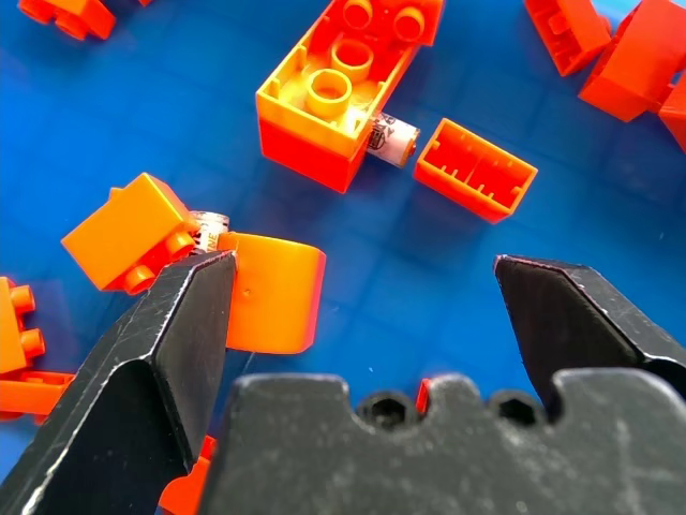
How far from the camera would you say pixel (174, 268) is, in cm? A rough figure will do. Write numbers in words. -> Eight centimetres.
depth from camera for pixel (413, 70)
I need it in cm. A rough figure will do. Write numbers in words. -> Fifteen centimetres.
Find the real distance, not the image one, between pixel (452, 131) and pixel (174, 268). I need it in cm. A rough figure will do. Write numbers in words. -> Nine centimetres.
Which is more close to camera, pixel (134, 351) or pixel (88, 336)? -> Pixel (134, 351).
Depth estimate for pixel (411, 67), please. I need it in cm. A rough figure will do. Write numbers in words. -> Fifteen centimetres.
Compute the depth of pixel (452, 131) in camera coordinates. I need it in cm. A rough figure will do. Write numbers in words. -> Thirteen centimetres.
